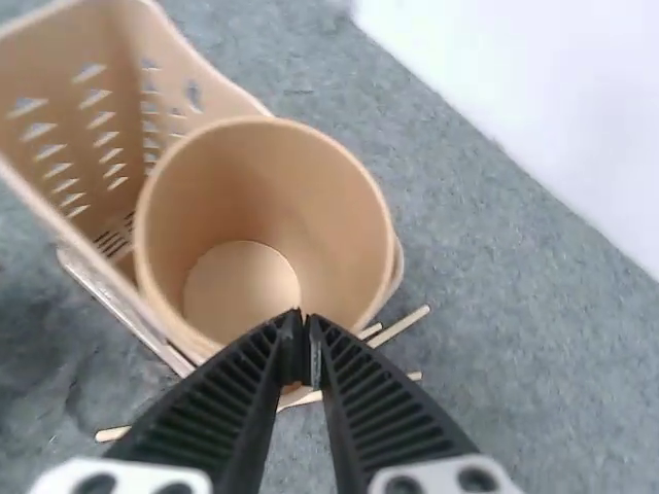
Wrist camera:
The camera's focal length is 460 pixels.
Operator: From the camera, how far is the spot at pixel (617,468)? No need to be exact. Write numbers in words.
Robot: thirty-five centimetres
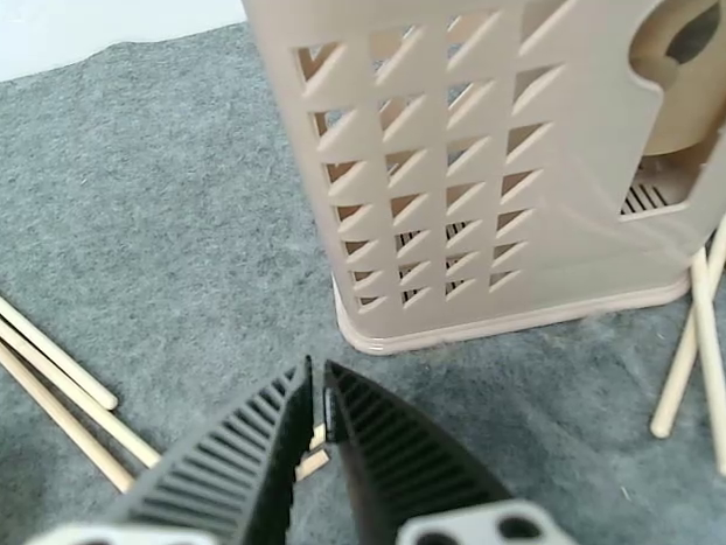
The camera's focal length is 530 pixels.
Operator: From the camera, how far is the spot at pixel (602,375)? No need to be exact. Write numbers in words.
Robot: eighteen centimetres
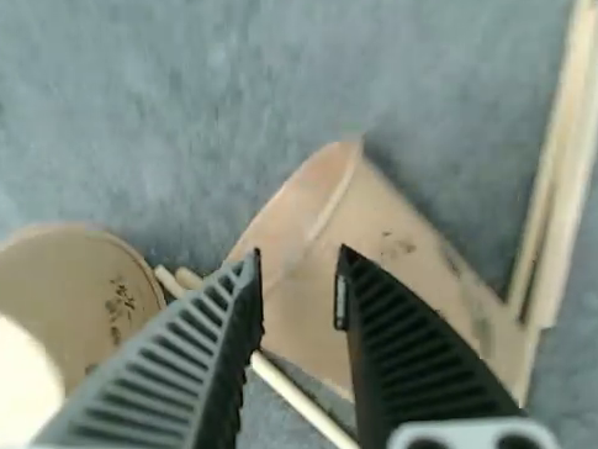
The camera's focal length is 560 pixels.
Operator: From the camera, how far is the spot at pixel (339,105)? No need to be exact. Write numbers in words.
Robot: twenty-two centimetres
